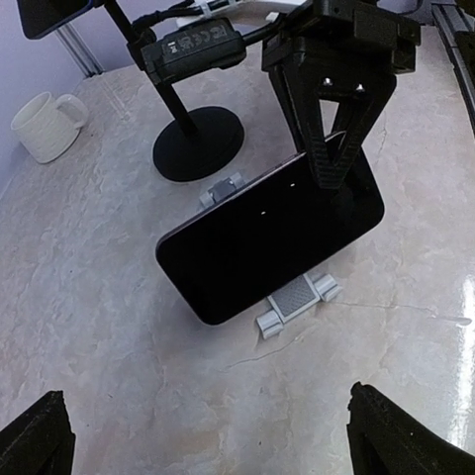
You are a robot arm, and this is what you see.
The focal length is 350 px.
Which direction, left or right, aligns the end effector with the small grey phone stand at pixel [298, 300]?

right

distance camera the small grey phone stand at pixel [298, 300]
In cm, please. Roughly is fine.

25

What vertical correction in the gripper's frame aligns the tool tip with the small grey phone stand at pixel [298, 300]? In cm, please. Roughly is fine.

down 6

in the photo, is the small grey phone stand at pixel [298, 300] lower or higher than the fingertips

higher

